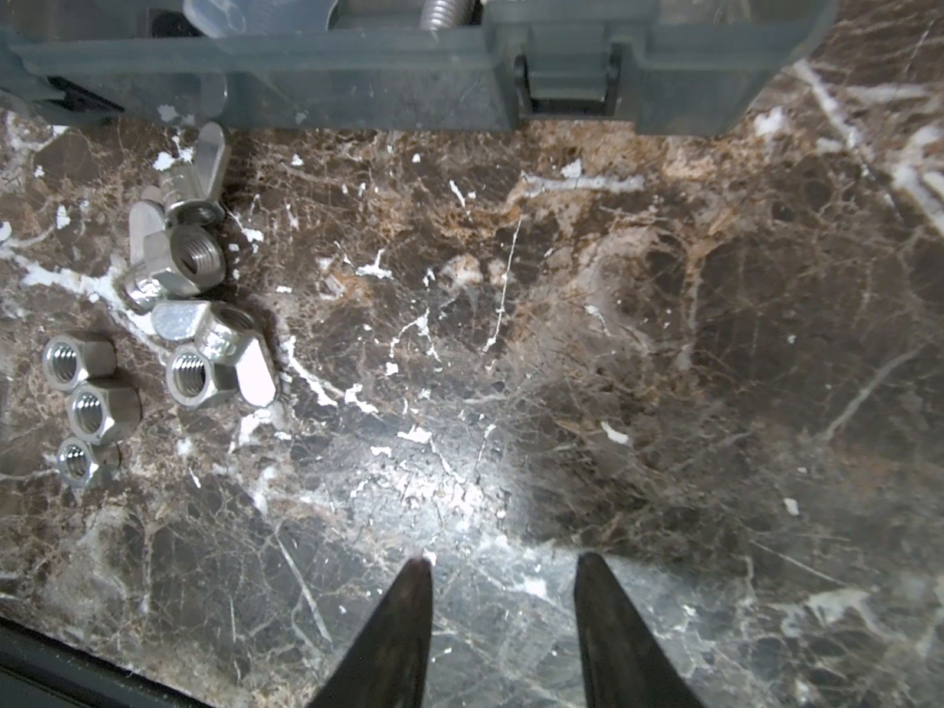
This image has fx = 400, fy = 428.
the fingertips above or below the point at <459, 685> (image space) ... above
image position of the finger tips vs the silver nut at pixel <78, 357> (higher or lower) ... lower
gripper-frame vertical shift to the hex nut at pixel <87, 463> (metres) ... down by 0.04
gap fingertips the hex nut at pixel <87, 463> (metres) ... 0.21
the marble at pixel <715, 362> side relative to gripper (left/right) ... right
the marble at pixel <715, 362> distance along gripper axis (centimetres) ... 5
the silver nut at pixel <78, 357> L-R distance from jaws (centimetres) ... left by 18
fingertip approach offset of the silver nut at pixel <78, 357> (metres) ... 0.09
